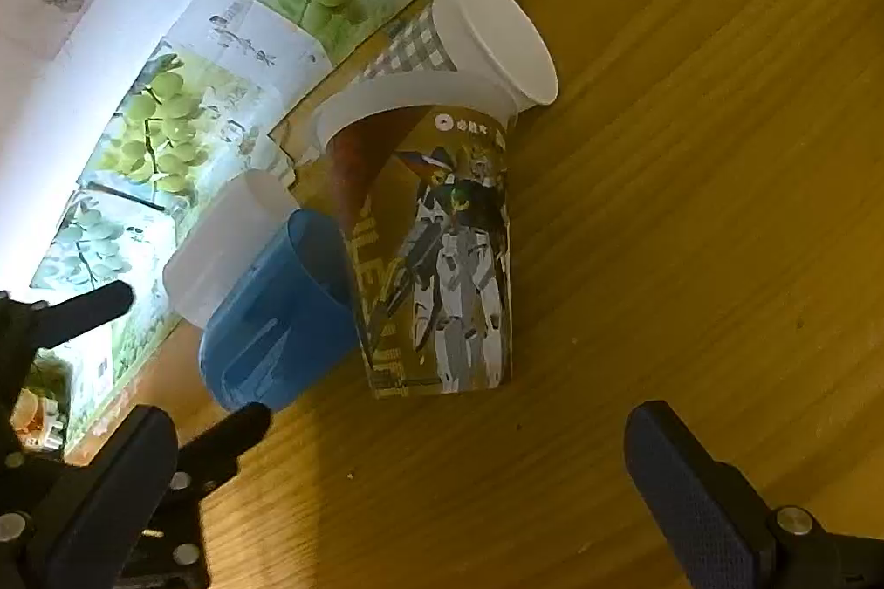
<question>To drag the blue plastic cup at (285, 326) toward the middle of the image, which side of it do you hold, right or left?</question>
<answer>right</answer>
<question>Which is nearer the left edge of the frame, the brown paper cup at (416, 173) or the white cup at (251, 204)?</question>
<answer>the white cup</answer>
